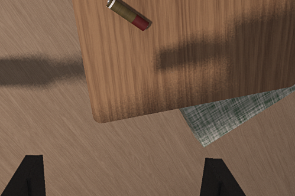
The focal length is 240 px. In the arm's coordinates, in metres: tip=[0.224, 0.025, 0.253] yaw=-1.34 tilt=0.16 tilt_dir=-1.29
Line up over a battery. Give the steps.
Battery: pixel (127, 13)
Where the gripper would land: (98, 77)
Offset right in the picture ≈ 0.026 m
Offset up in the picture ≈ 0.066 m
Picture right, in the arm's axes = (cos(yaw), sin(yaw)) = (cos(-1.34), sin(-1.34)) = (0.229, -0.973)
Picture up, in the arm's axes = (-sin(yaw), cos(yaw)) = (0.973, 0.229)
Move = offset right · picture right + offset up · picture up = 0.026 · (0.229, -0.973) + 0.066 · (0.973, 0.229) = (0.070, -0.010) m
Goal = tip + move = (0.224, 0.025) + (0.070, -0.010) = (0.294, 0.015) m
Distance to move = √(0.070² + (-0.010)²) = 0.071 m
Lined up already (within 0.02 m)? 0.071 ≥ 0.02, so no
